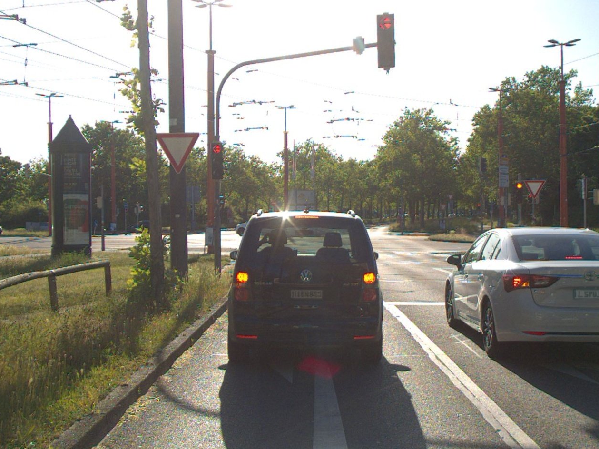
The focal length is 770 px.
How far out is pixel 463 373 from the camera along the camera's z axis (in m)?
7.82

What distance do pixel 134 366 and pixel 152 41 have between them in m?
6.41

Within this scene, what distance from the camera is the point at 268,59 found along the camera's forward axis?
58.1 feet

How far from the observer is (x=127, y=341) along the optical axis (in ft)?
27.4

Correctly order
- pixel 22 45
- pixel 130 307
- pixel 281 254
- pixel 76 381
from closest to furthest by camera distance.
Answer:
pixel 76 381
pixel 281 254
pixel 130 307
pixel 22 45

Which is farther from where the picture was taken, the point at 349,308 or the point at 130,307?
the point at 130,307

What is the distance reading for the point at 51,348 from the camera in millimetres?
7737

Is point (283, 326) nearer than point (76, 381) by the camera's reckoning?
No

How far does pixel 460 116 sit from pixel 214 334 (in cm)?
2926

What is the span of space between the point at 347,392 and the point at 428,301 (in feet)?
26.2

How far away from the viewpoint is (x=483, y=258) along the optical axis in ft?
33.4

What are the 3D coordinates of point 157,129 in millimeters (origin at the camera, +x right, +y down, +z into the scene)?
(-2298, -1461, 12459)

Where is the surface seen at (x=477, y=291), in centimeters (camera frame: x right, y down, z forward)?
(227, 81, 974)

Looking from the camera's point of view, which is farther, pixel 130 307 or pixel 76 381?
pixel 130 307

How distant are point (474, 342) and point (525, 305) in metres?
1.84

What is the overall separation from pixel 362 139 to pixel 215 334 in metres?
29.1

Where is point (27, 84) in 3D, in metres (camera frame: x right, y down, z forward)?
(-7.72, -3.78, 21.94)

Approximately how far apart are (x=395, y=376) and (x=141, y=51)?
701 cm

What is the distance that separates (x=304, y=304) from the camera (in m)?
7.86

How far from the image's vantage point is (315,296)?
805 centimetres

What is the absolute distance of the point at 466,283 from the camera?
34.4ft

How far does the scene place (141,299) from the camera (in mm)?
11006

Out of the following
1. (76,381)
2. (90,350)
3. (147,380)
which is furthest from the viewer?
(90,350)
